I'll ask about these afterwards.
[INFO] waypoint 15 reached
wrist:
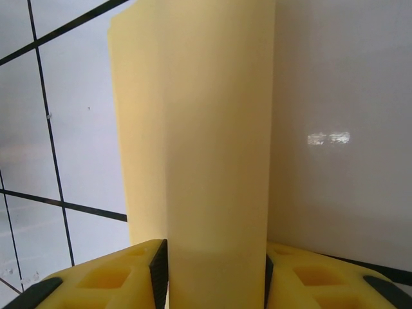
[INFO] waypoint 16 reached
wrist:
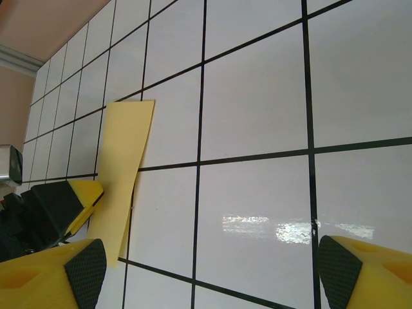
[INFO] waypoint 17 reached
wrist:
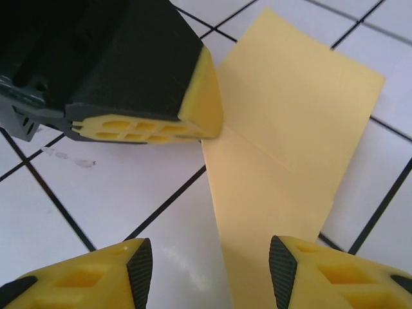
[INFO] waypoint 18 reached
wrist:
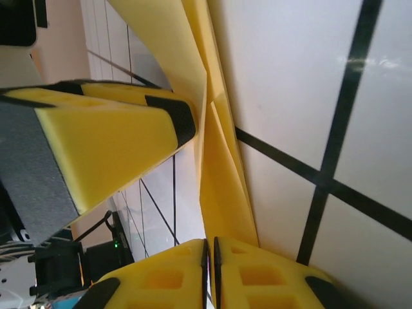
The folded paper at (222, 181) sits 2.6 centimeters from the gripper's fingertips.
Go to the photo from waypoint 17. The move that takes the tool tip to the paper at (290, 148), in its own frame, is 4.7 centimeters to the right, 1.1 centimeters up and 6.8 centimeters forward.
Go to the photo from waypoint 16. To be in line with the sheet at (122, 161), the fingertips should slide 10.5 centimeters to the left.
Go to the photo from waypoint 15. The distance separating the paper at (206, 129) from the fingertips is 4.9 centimeters.
